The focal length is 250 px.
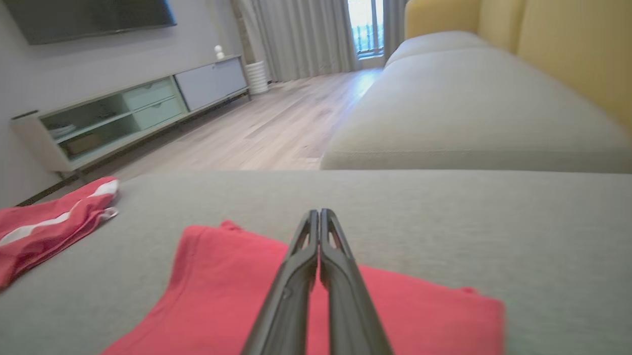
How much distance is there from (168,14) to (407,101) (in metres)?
2.667

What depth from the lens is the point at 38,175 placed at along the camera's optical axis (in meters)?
1.581

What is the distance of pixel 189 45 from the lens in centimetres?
263.6

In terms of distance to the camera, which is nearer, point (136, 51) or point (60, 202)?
point (60, 202)

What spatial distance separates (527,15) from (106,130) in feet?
8.545

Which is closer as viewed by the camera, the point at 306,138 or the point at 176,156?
the point at 306,138

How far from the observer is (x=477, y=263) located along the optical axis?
18.0cm

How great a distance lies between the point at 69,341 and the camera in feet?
0.620

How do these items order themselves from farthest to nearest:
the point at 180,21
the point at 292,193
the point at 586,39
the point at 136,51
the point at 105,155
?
the point at 180,21, the point at 136,51, the point at 105,155, the point at 586,39, the point at 292,193

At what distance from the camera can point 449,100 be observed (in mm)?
569

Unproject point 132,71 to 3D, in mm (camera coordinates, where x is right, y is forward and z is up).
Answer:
(-1558, 2133, 900)

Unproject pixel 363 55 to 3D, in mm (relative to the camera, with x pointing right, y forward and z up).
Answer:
(635, 3435, 1618)

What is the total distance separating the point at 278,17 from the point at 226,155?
2.706 metres

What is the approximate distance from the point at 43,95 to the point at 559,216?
2.550m

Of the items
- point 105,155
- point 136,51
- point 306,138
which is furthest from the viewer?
point 136,51

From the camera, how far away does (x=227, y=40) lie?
3102 mm

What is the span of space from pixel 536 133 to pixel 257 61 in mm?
3411

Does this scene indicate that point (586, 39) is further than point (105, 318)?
Yes

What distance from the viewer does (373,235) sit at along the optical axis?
226 millimetres

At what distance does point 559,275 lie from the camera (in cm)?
16.1

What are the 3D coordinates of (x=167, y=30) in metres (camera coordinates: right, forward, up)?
(-1.406, 2.413, 1.391)

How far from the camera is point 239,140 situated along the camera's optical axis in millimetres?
1794

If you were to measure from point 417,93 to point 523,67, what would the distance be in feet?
1.282
